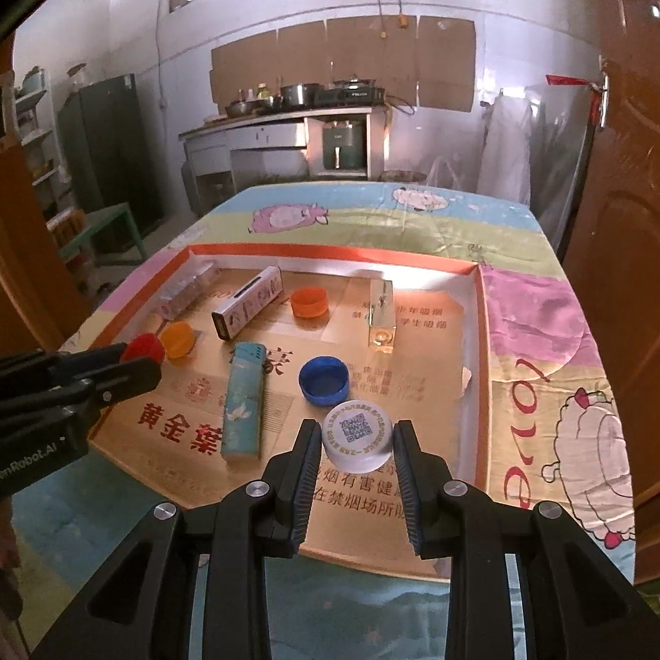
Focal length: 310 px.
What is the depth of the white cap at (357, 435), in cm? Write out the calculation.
True size ≈ 3.1 cm
Edges: (354, 475), (360, 400)
Apparent size = √((360 − 354)² + (475 − 400)²) = 75 px
Distance = focal length × true size / apparent size = 310 × 3.1 / 75 = 12.8 cm
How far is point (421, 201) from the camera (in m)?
0.430
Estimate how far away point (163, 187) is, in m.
2.138
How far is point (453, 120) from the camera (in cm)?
146.1
